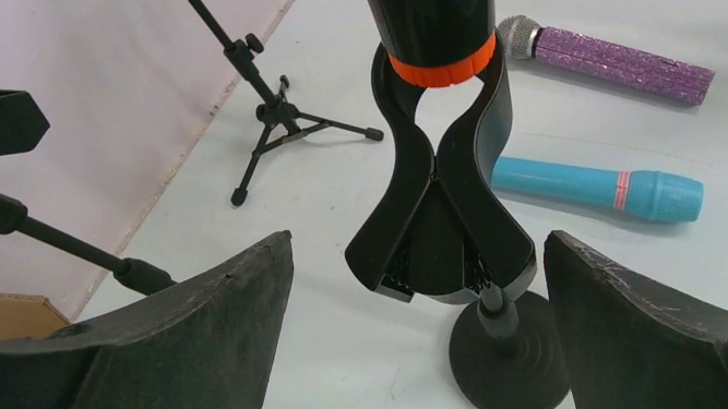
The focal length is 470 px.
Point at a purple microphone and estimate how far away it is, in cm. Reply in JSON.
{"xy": [571, 51], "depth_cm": 52.4}
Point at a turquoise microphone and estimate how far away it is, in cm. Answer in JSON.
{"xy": [658, 196], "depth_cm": 40.8}
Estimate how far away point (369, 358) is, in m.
0.439
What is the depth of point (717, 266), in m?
0.407
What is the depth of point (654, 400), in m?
0.079
